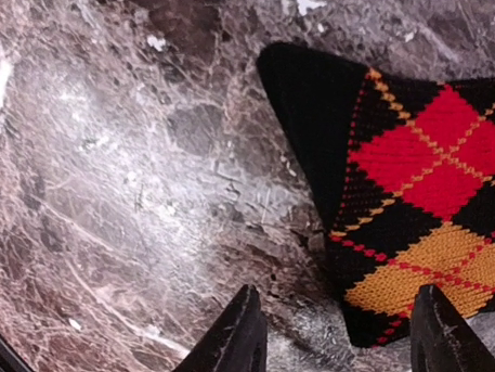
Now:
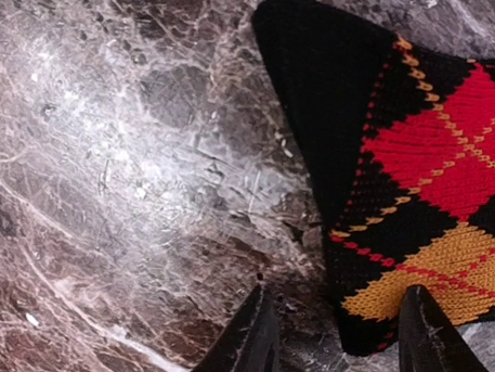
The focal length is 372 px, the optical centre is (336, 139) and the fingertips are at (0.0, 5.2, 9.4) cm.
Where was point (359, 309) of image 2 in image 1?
[358, 301]
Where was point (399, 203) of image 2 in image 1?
[385, 205]
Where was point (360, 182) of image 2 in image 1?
[349, 188]
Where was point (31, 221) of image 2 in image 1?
[76, 238]
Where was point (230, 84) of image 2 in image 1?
[241, 118]
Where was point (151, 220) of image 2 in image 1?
[180, 233]
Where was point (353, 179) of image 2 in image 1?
[343, 185]
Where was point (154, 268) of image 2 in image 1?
[183, 273]
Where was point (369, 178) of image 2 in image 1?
[357, 184]
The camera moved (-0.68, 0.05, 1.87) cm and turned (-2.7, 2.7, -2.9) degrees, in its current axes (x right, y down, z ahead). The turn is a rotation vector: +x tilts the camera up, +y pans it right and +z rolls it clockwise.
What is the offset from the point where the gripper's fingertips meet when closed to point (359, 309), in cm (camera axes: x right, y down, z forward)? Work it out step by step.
Match in image 1: (358, 301)
Lens distortion: noticeable, but triangulation still works here
With the camera's turn undone = (358, 301) rotated by (2.7, -2.7, 2.9) degrees = (333, 281)
Parallax in y = 281 - 309 = -28 px
Pixels from centre = 281 - 139 = 142 px
Depth = (focal length * move down - pixels from centre * move ahead) / parallax = (372 * 0.05 - 142 * 1.87) / (-28) = (18.6 - 265.54) / (-28) = -246.94 / (-28) = 8.8 cm
Right of the camera ≈ 0.6 cm
Down from the camera ≈ 4.3 cm
From the fingertips = (right, down, depth) - fingertips = (0.6, 4.3, 8.8) - (0.0, 5.2, 9.4) = (0.6, -0.9, -0.6) cm
Would closing now pinch that exact spot? yes
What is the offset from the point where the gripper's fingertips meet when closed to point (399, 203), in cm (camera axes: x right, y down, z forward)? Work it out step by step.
Match in image 1: (385, 205)
Lens distortion: small
With the camera's turn undone = (385, 205) rotated by (2.7, -2.7, 2.9) degrees = (364, 189)
Parallax in x = 364 - 399 = -35 px
Pixels from centre = 364 - 336 = 28 px
Depth = (focal length * move right - pixels from centre * move ahead) / parallax = (372 * (-0.68) - 28 * 1.87) / (-35) = (-252.96 - 52.36) / (-35) = -305.32 / (-35) = 8.7 cm
Right of the camera = (x - centre x) * depth / focal length = (399 - 336) * 8.7 / 372 = 1.5 cm
Down from the camera = (y - centre y) * depth / focal length = (203 - 139) * 8.7 / 372 = 1.5 cm
From the fingertips = (right, down, depth) - fingertips = (1.5, 1.5, 8.7) - (0.0, 5.2, 9.4) = (1.5, -3.7, -0.7) cm
Would closing now pinch that exact spot? no
